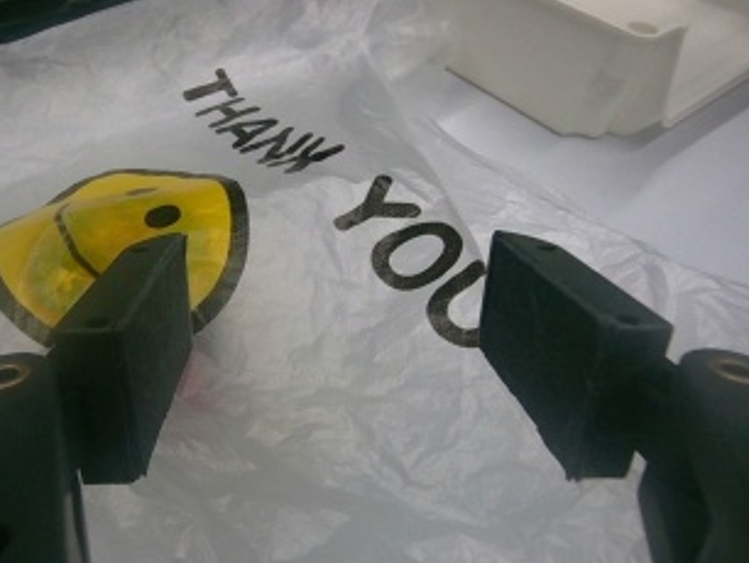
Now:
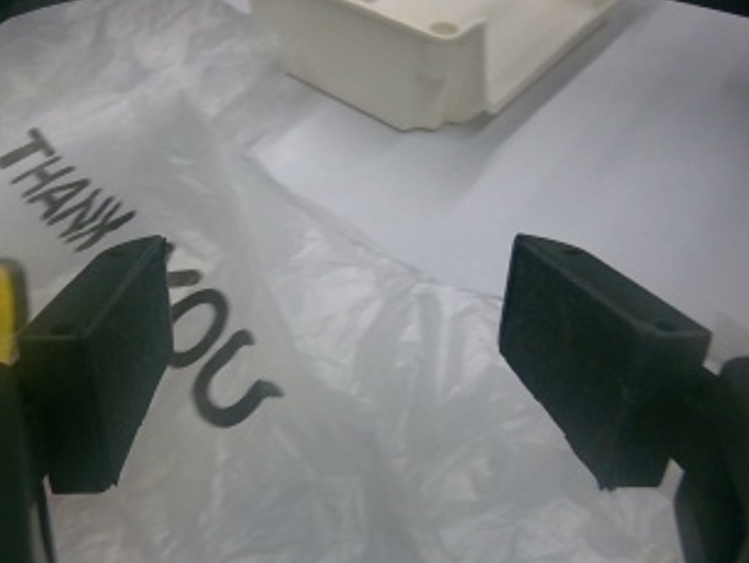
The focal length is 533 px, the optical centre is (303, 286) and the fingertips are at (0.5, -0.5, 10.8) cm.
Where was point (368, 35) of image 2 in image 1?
[551, 30]
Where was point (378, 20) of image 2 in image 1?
[570, 15]
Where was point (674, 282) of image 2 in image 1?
out of view
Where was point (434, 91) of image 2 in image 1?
[609, 95]
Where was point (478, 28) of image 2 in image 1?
[678, 32]
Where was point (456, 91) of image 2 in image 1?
[633, 98]
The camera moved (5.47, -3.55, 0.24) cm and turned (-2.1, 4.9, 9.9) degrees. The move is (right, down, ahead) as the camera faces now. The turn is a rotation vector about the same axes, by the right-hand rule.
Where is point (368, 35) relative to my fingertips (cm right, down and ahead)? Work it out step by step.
Match in image 1: (551, 30)
Lens distortion: small
Corrected for the turn = (551, 30) rotated by (2.1, -4.9, -9.9) degrees = (454, -21)
Parallax in x = 454 - 368 = 86 px
Pixels from centre = 454 - 303 = 151 px
Depth = (focal length × move right - pixels from centre × move ahead) / parallax = (533 × 5.47 - 151 × 0.24) / 86 = (2915.51 - 36.24) / 86 = 2879.27 / 86 = 33.5 cm
Right of the camera = (x - centre x) × depth / focal length = (368 - 303) × 33.5 / 533 = 4.1 cm
Down from the camera = (y - centre y) × depth / focal length = (35 - 286) × 33.5 / 533 = -15.8 cm
Offset = (right, down, depth) - fingertips = (4.1, -15.8, 33.5) - (0.5, -0.5, 10.8) = (3.6, -15.3, 22.7) cm
If I closed now, would that point be between the fingertips? no
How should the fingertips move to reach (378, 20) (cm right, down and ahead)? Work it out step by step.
Match in image 1: (570, 15)
Lens distortion: small
Corrected for the turn = (570, 15) rotated by (2.1, -4.9, -9.9) degrees = (470, -38)
Parallax in x = 470 - 378 = 92 px
Pixels from centre = 470 - 303 = 167 px
Depth = (focal length × move right - pixels from centre × move ahead) / parallax = (533 × 5.47 - 167 × 0.24) / 92 = (2915.51 - 40.08) / 92 = 2875.43 / 92 = 31.3 cm
Right of the camera = (x - centre x) × depth / focal length = (378 - 303) × 31.3 / 533 = 4.4 cm
Down from the camera = (y - centre y) × depth / focal length = (20 - 286) × 31.3 / 533 = -15.6 cm
Offset = (right, down, depth) - fingertips = (4.4, -15.6, 31.3) - (0.5, -0.5, 10.8) = (3.9, -15.1, 20.5) cm
If I closed now, would that point be between the fingertips? no
